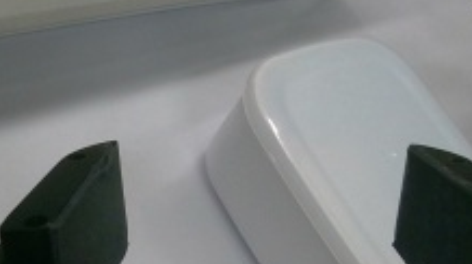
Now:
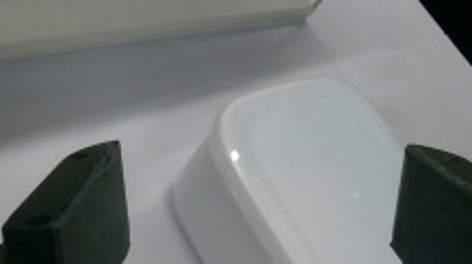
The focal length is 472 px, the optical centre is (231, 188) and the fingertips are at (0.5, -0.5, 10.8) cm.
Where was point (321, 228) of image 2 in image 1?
[361, 190]
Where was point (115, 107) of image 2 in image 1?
[144, 75]
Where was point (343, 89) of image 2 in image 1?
[377, 49]
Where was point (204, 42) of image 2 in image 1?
[232, 10]
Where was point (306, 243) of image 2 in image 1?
[346, 206]
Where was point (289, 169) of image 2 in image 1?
[326, 132]
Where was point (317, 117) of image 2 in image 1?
[352, 78]
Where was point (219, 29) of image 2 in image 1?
out of view
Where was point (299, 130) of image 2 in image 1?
[335, 92]
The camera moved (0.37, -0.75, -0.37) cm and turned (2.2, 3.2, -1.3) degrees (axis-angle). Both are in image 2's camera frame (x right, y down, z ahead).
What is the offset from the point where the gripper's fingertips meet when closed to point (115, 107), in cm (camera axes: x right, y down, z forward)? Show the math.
In image 1: (144, 75)
Lens distortion: small
With the camera's turn undone = (144, 75) rotated by (-2.2, -3.2, 1.3) degrees = (120, 91)
Parallax in y = 91 - 107 = -16 px
Pixels from centre = 91 - 188 = -97 px
Depth = (focal length · move down - pixels from centre · move ahead) / parallax = (472 · (-0.75) - (-97) · (-0.37)) / (-16) = (-354 - 35.89) / (-16) = -389.89 / (-16) = 24.4 cm
Right of the camera = (x - centre x) · depth / focal length = (115 - 231) · 24.4 / 472 = -6.0 cm
Down from the camera = (y - centre y) · depth / focal length = (107 - 188) · 24.4 / 472 = -4.2 cm
Offset = (right, down, depth) - fingertips = (-6.0, -4.2, 24.4) - (0.5, -0.5, 10.8) = (-6.5, -3.7, 13.6) cm
Between the fingers? no
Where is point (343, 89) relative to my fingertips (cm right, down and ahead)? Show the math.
In image 1: (377, 49)
Lens distortion: small
With the camera's turn undone = (377, 49) rotated by (-2.2, -3.2, 1.3) degrees = (350, 73)
Parallax in y = 73 - 89 = -16 px
Pixels from centre = 73 - 188 = -115 px
Depth = (focal length · move down - pixels from centre · move ahead) / parallax = (472 · (-0.75) - (-115) · (-0.37)) / (-16) = (-354 - 42.55) / (-16) = -396.55 / (-16) = 24.8 cm
Right of the camera = (x - centre x) · depth / focal length = (343 - 231) · 24.8 / 472 = 5.9 cm
Down from the camera = (y - centre y) · depth / focal length = (89 - 188) · 24.8 / 472 = -5.2 cm
Offset = (right, down, depth) - fingertips = (5.9, -5.2, 24.8) - (0.5, -0.5, 10.8) = (5.4, -4.7, 14.0) cm
Between the fingers? no
